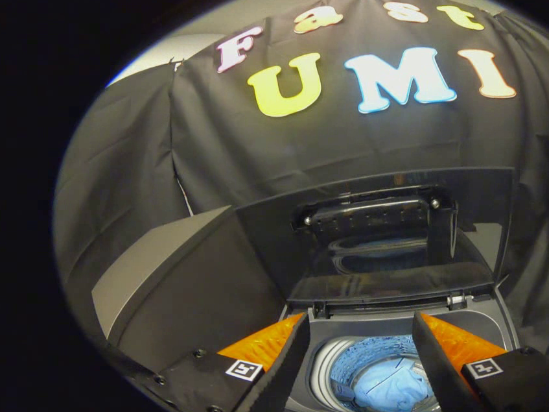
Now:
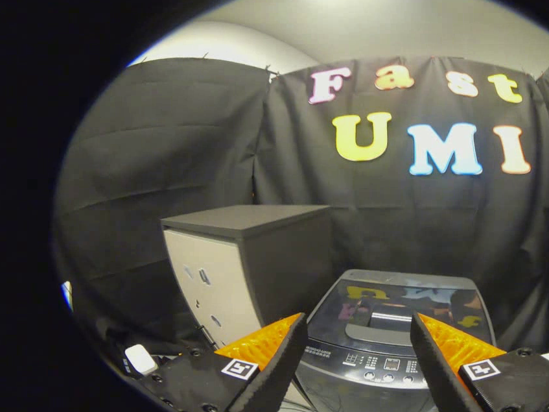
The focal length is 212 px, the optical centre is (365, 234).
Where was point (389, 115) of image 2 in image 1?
[317, 55]
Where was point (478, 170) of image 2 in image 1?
[451, 96]
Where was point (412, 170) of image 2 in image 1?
[362, 108]
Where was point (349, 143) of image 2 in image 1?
[272, 97]
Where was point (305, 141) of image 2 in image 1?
[220, 112]
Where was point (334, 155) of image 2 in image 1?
[258, 117]
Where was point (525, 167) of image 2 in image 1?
[509, 91]
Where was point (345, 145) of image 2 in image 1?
[268, 102]
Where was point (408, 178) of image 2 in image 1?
[359, 119]
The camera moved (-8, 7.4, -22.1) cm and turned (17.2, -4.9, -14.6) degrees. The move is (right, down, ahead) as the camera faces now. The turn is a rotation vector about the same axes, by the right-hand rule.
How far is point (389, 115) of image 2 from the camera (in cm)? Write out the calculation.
Match in image 1: (317, 55)
Lens distortion: too large to triangulate
Depth ~ 92.3 cm
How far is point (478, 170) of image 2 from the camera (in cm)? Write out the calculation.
Match in image 1: (451, 96)
Lens distortion: too large to triangulate
Depth ~ 83.8 cm
